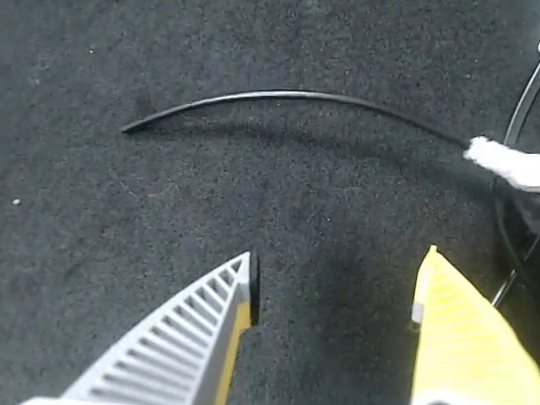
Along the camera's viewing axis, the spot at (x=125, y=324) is 161 mm out.
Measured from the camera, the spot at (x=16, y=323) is 164 mm away.
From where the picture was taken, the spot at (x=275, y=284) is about 161 mm away.
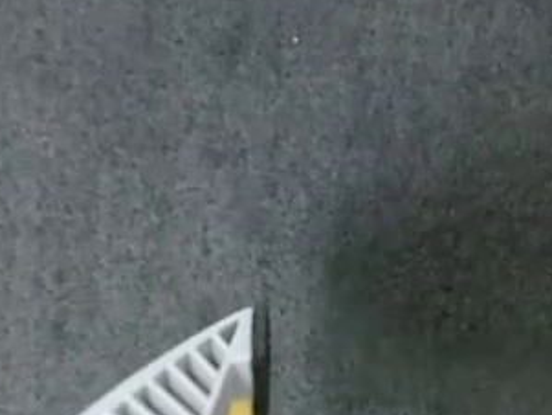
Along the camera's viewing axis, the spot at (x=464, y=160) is 137 mm out.
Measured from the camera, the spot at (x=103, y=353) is 147 mm away.
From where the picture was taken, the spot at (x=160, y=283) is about 145 mm away.
